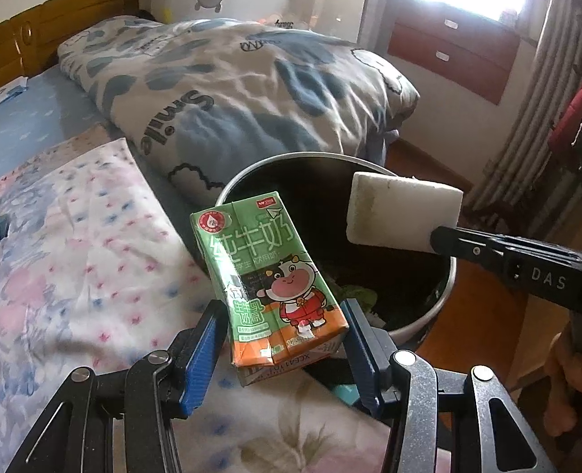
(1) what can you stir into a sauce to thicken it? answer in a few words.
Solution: a cornstarch slurry
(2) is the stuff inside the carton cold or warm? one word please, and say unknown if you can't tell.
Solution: unknown
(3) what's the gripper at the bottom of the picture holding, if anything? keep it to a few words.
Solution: a green and orange carton
(4) Figure out whether the bed at column 69, row 281 or the spot at pixel column 265, row 280 is nearer the camera.
Solution: The spot at pixel column 265, row 280.
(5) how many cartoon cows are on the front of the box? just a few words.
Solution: one cartoon cow
(6) ok so the spot at pixel column 497, row 220 and the trash bin at column 420, row 322, which one is further away from the camera in this shot
Solution: The spot at pixel column 497, row 220.
